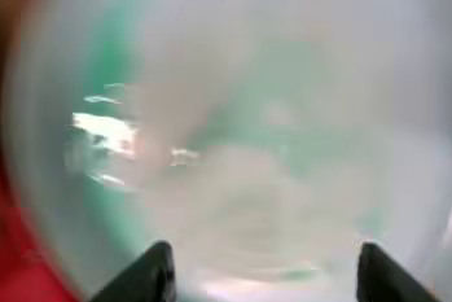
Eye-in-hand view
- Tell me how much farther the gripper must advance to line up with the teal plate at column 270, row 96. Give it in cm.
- 7.3 centimetres
